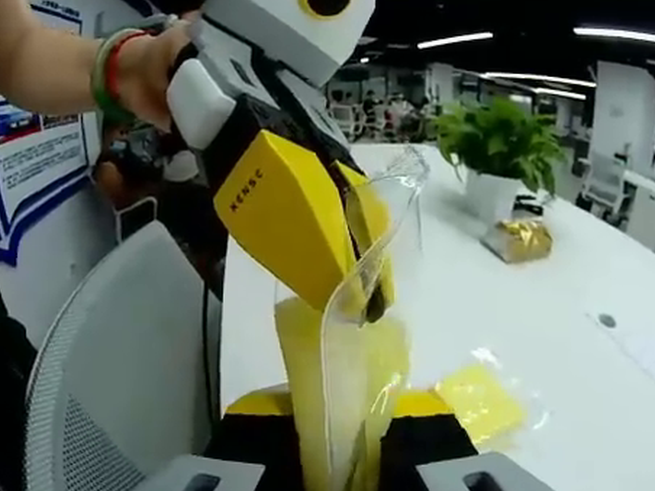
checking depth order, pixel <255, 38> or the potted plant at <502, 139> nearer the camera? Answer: pixel <255, 38>
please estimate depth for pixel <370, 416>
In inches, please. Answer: 2.8
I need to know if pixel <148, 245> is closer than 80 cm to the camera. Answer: Yes
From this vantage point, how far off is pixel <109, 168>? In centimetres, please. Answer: 143.1
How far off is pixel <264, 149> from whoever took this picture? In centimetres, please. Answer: 7.5
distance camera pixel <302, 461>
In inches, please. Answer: 2.8
